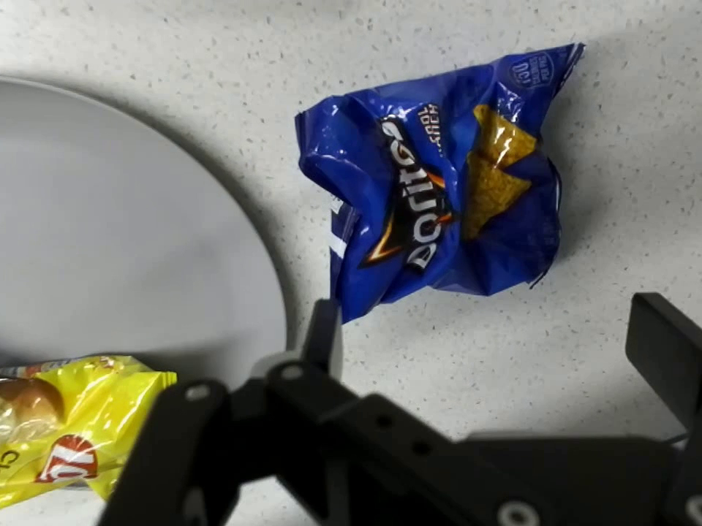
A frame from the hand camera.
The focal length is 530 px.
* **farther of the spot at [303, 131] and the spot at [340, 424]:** the spot at [303, 131]
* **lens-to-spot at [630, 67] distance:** 262 millimeters
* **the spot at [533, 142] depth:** 234 millimeters
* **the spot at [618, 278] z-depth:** 316 millimeters
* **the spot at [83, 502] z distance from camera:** 401 millimeters
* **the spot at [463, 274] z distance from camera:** 264 millimeters
